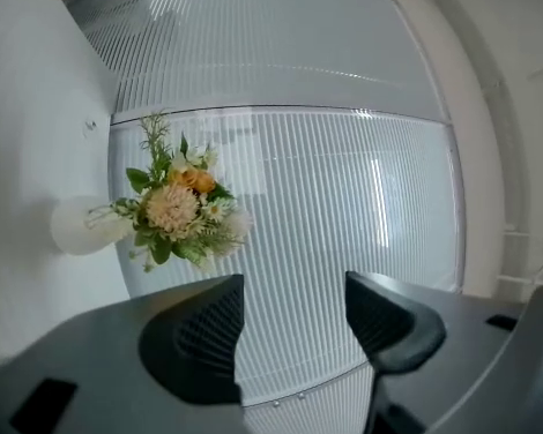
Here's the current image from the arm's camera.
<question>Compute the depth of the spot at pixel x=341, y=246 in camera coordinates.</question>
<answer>53.8 centimetres, roughly.</answer>
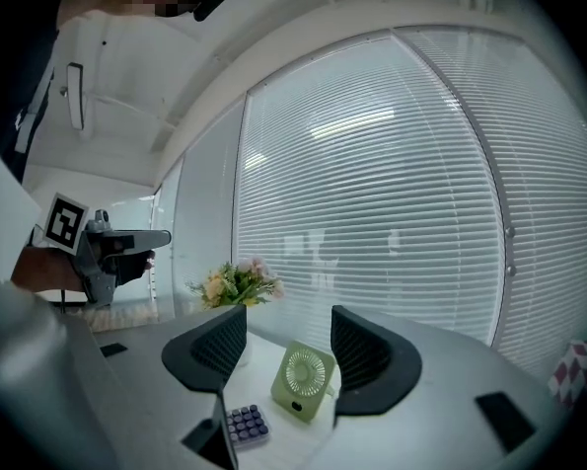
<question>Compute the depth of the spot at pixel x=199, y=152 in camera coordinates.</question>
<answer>111.2 centimetres, roughly.</answer>
